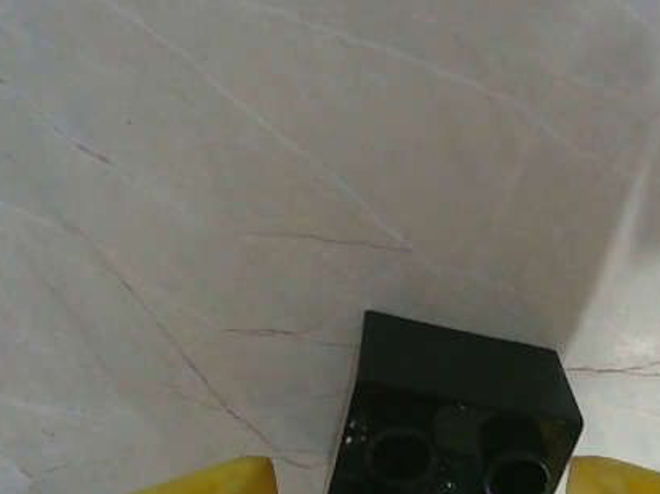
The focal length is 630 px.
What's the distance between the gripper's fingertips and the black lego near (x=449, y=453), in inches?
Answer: 0.5 in
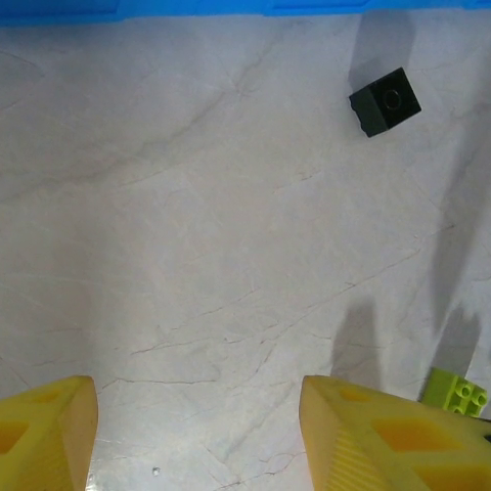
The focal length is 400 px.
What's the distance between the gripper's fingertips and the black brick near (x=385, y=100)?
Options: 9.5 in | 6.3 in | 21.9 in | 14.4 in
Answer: 9.5 in
